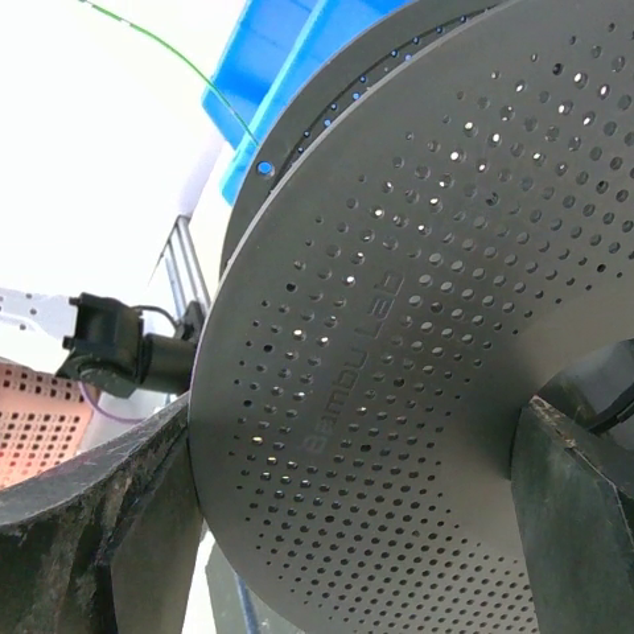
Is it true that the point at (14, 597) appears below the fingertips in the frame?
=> yes
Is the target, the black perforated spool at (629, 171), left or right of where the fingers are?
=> right
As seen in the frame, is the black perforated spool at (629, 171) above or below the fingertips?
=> above
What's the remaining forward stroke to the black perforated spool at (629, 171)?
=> 0.8 cm
